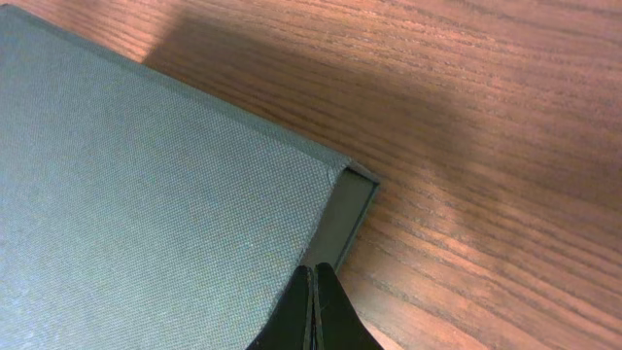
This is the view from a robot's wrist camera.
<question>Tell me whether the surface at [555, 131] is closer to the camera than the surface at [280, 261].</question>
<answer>no</answer>
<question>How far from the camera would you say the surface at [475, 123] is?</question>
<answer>0.154 m.</answer>
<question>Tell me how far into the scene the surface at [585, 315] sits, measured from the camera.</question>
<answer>About 0.132 m.</answer>
